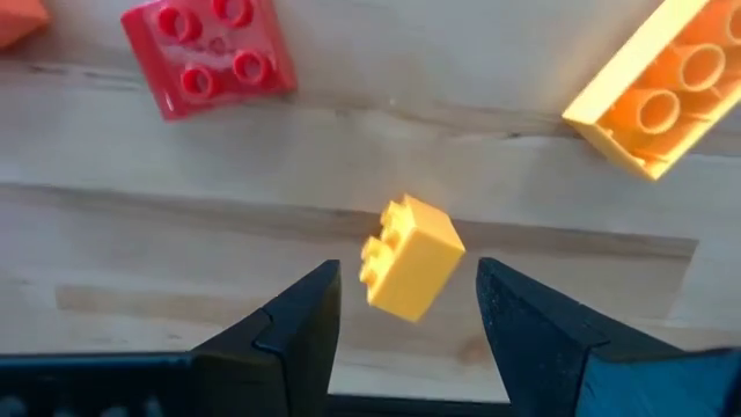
Question: How far should the end effector advance along its axis to be level with the small yellow brick?
Answer: 1.1 cm

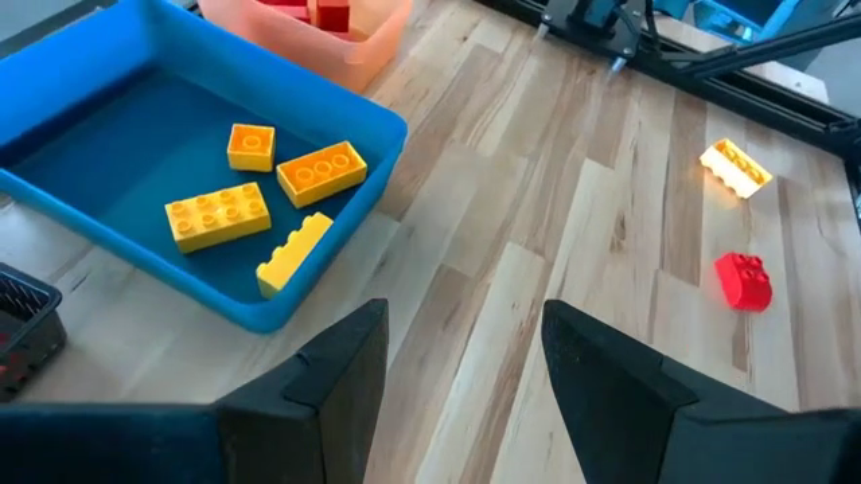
Question: How far should the end effector advance along its axis to be level with the pale orange bin at [377, 39]?
A: 20.2 cm B: 12.2 cm C: 7.4 cm D: 33.4 cm
Answer: D

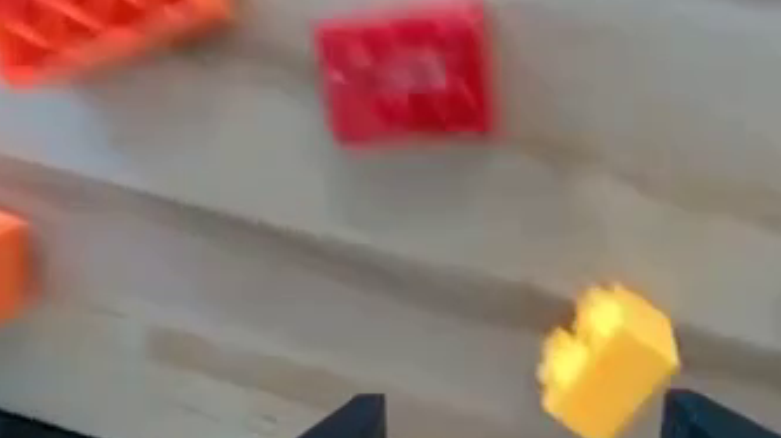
Question: How far should the end effector advance along its axis to be level with the small yellow block at [606, 359]?
A: 15.5 cm B: 30.7 cm C: 4.0 cm D: 7.9 cm
Answer: D

